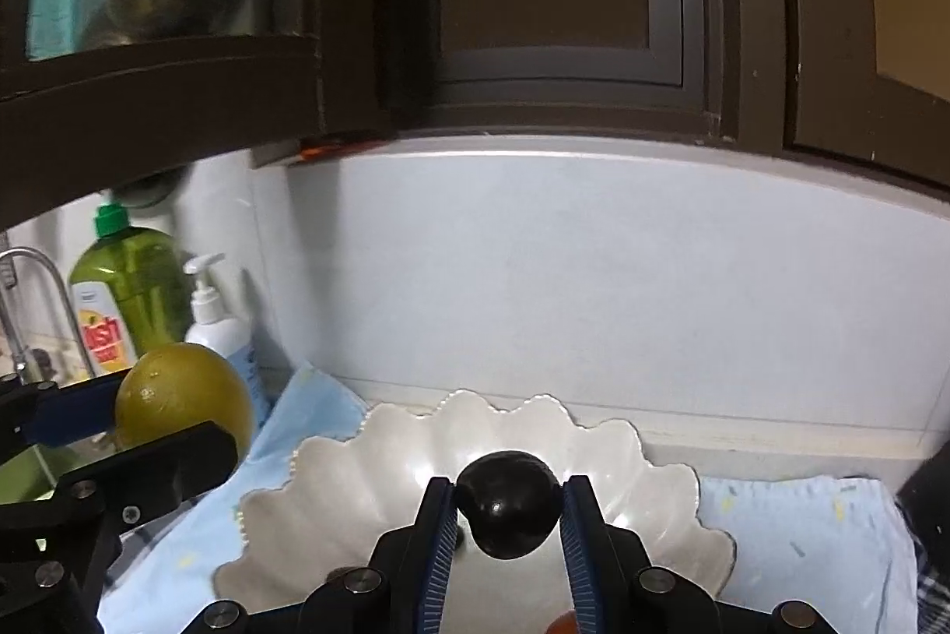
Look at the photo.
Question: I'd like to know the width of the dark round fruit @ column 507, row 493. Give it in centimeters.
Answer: 2.4 cm

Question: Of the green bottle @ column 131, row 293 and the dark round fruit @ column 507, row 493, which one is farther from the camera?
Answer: the green bottle

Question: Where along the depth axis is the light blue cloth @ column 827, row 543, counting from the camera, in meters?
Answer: 0.275 m

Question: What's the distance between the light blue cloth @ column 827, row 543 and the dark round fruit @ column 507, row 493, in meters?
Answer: 0.303 m

